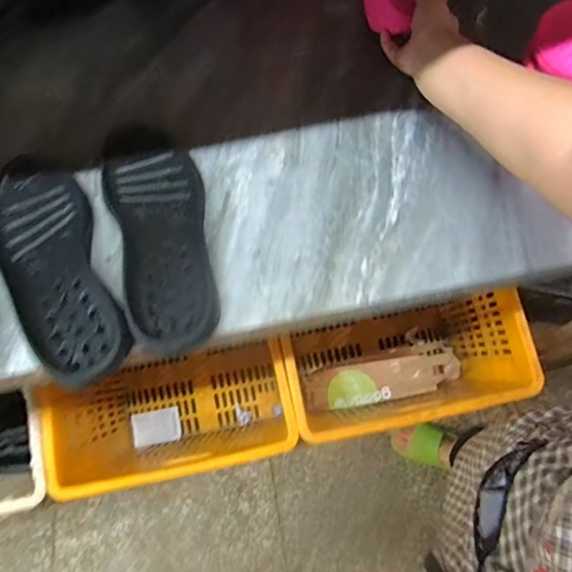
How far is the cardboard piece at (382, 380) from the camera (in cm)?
113.4
